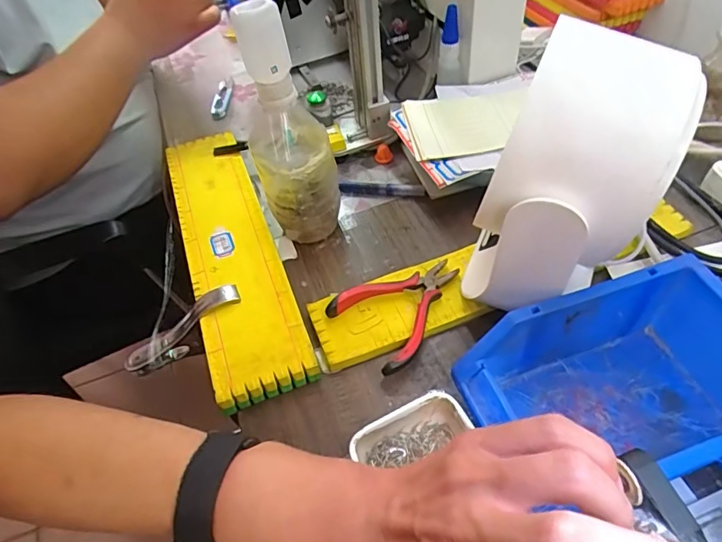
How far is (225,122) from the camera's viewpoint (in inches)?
26.83

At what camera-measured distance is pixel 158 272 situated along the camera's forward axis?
671 millimetres

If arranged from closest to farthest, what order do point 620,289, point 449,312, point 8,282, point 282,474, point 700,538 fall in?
1. point 700,538
2. point 282,474
3. point 620,289
4. point 449,312
5. point 8,282

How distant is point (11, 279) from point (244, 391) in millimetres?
475

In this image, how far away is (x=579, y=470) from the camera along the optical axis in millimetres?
160

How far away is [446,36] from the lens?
1.712 ft

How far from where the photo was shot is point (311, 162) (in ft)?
1.391

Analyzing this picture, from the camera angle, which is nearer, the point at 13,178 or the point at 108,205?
the point at 13,178

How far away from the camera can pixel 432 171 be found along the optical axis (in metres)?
0.487

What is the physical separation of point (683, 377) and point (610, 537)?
0.287 m

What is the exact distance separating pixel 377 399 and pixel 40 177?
0.399 metres

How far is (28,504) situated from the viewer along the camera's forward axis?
272 mm

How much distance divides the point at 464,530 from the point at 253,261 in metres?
0.336

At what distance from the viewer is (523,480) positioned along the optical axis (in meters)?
0.170

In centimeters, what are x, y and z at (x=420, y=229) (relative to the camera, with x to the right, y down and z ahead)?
(6.0, -4.1, 50.0)

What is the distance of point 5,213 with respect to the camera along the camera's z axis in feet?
1.632

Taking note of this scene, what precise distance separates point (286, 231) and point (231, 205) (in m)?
0.067

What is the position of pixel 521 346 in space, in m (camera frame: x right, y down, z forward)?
(0.111, 0.052, 0.344)

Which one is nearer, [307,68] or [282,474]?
[282,474]

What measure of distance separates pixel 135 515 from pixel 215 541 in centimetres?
4.6

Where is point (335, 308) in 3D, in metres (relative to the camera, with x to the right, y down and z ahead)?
(-0.021, 0.031, 0.414)

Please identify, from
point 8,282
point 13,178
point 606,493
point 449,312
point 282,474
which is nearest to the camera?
point 606,493

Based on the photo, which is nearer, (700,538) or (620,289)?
(700,538)
